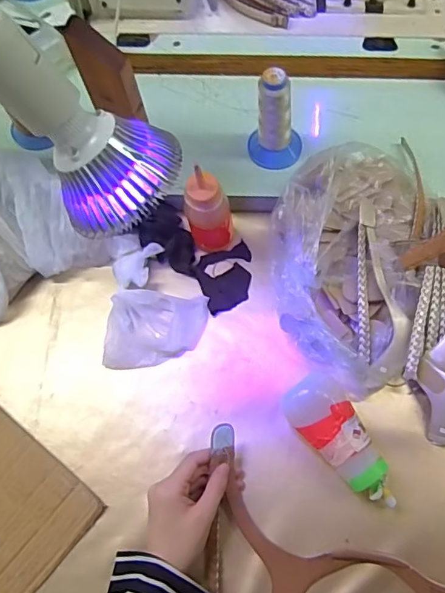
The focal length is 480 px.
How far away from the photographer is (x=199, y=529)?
444 mm

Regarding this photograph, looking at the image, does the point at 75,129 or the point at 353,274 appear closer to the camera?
the point at 75,129

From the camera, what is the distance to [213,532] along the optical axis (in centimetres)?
46.8

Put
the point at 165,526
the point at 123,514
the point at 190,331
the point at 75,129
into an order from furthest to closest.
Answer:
1. the point at 190,331
2. the point at 123,514
3. the point at 165,526
4. the point at 75,129

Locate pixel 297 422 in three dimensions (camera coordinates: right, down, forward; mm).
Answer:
(80, 133, 487)

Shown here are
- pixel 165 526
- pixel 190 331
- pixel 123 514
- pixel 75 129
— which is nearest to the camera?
pixel 75 129

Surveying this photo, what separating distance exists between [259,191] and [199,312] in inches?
6.79

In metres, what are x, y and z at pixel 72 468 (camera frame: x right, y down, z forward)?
(-0.158, 0.187, 0.527)

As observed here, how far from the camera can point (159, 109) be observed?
27.12 inches

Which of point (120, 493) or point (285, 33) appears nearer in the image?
point (120, 493)

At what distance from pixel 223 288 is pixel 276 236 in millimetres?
90

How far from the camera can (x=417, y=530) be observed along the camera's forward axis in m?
0.45

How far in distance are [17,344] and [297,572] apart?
15.89 inches

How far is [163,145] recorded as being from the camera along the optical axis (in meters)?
0.34

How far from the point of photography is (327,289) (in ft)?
1.79

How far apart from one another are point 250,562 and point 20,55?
1.498ft

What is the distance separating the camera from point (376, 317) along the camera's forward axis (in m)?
0.54

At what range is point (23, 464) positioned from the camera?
0.53 m

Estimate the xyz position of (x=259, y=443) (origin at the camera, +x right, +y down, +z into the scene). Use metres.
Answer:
(0.042, 0.164, 0.515)

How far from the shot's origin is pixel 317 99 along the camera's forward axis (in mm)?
661

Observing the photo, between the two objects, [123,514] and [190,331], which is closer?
[123,514]

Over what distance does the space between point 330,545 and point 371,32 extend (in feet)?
2.13

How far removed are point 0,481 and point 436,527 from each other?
45.9 cm
